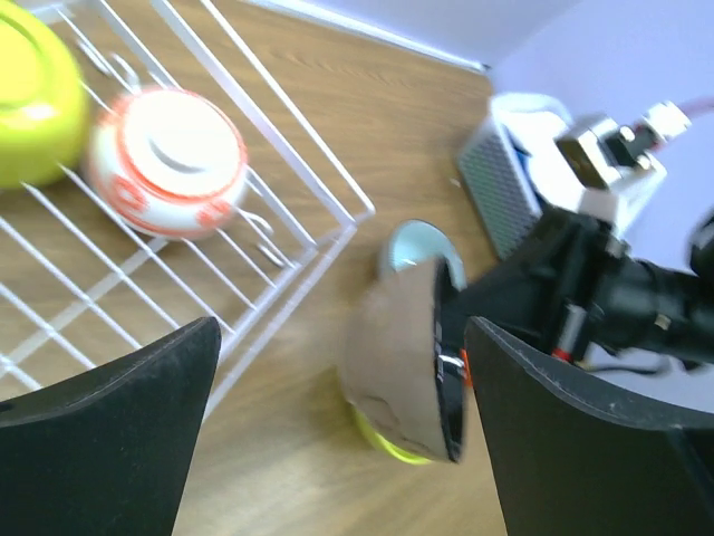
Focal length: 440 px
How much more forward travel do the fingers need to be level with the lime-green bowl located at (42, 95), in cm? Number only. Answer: 15.0
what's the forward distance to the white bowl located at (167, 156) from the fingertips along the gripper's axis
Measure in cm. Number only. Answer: 14.8
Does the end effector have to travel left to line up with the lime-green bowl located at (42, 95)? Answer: yep
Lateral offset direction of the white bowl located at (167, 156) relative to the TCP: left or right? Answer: left
